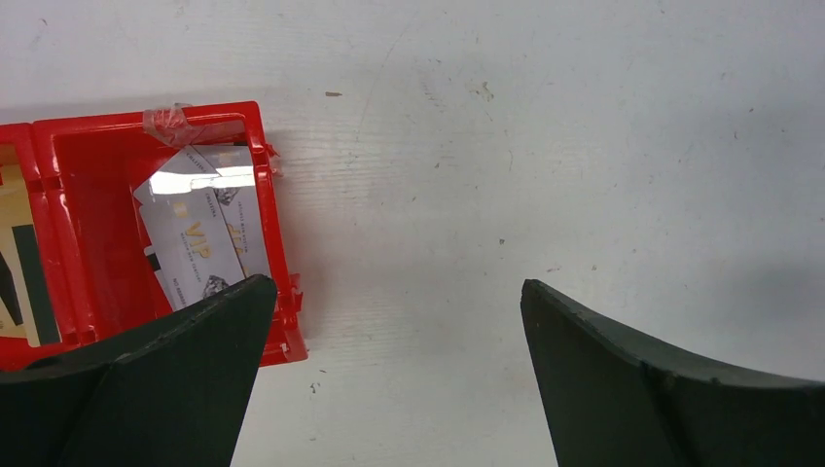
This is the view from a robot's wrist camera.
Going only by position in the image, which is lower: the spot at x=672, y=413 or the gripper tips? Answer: the spot at x=672, y=413
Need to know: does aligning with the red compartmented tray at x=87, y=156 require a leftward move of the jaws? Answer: yes
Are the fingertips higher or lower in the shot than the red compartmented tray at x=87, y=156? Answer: lower
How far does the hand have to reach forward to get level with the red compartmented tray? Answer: 4.6 in
